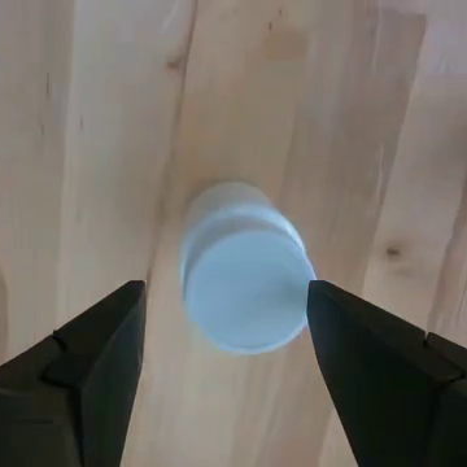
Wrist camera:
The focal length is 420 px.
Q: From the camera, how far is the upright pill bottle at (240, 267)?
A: 103 millimetres.
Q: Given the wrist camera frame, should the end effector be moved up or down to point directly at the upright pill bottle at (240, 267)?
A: Up.
